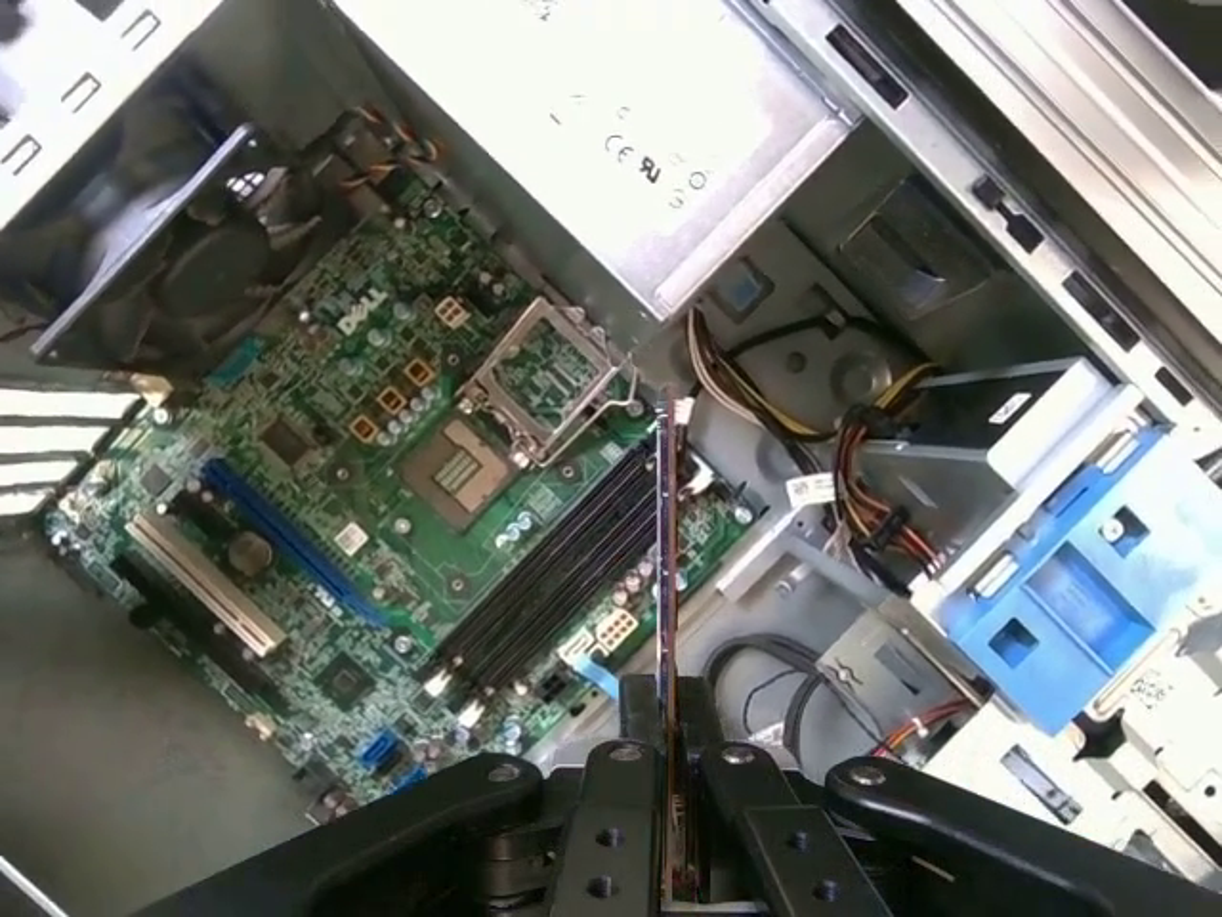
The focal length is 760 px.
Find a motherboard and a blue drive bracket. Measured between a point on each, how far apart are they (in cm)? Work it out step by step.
Motherboard: at (384, 530), depth ≈ 35.7 cm
Blue drive bracket: at (1117, 553), depth ≈ 20.6 cm
Offset across the image ≈ 24.7 cm
Depth offset = 35.7 - 20.6 = 15.1 cm
Distance = √(offset across the image² + depth offset²) = √(24.7² + 15.1²) = 28.9 cm
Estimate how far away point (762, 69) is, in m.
0.209
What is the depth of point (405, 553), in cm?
35.8
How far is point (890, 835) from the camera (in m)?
0.101
